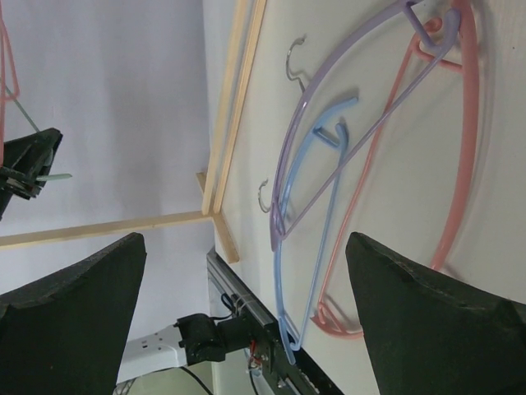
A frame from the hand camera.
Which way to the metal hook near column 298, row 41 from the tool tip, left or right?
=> right
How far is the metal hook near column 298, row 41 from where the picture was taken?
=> 44.8 cm
